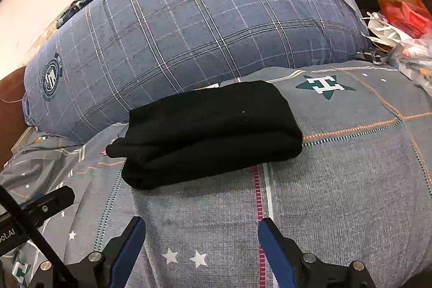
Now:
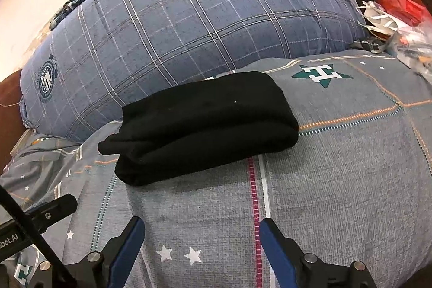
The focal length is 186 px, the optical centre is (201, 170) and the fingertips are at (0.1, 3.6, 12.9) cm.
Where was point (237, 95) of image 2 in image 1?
[243, 104]
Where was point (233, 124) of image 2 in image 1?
[241, 133]
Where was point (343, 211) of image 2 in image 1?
[342, 219]
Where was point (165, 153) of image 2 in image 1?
[174, 159]
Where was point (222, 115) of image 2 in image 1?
[230, 125]
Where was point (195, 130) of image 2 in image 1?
[204, 138]
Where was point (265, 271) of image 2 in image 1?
[268, 274]
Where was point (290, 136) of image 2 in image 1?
[294, 146]
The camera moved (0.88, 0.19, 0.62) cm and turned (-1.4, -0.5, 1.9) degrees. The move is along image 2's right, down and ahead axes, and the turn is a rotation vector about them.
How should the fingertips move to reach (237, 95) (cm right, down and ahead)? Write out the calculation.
Match in image 1: (243, 104)
Lens distortion: small
Corrected for the turn = (243, 104) rotated by (1.4, 0.5, -1.9) degrees = (243, 97)
Shift in x = 243 - 237 = 6 px, too small to triangulate
Depth by eye ≈ 17.6 cm
Right of the camera ≈ 3.7 cm
Down from the camera ≈ -7.6 cm
Offset = (right, down, depth) - fingertips = (3.7, -7.6, 17.6) - (0.1, 3.6, 12.9) = (3.6, -11.2, 4.7) cm
Between the fingers? no
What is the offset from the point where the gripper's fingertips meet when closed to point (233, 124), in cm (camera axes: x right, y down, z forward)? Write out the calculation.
Match in image 1: (241, 133)
Lens distortion: small
Corrected for the turn = (241, 133) rotated by (1.4, 0.5, -1.9) degrees = (242, 127)
Shift in x = 242 - 233 = 9 px, too small to triangulate
Depth by eye ≈ 15.6 cm
Right of the camera ≈ 2.8 cm
Down from the camera ≈ -4.0 cm
Offset = (right, down, depth) - fingertips = (2.8, -4.0, 15.6) - (0.1, 3.6, 12.9) = (2.7, -7.6, 2.7) cm
Between the fingers? no
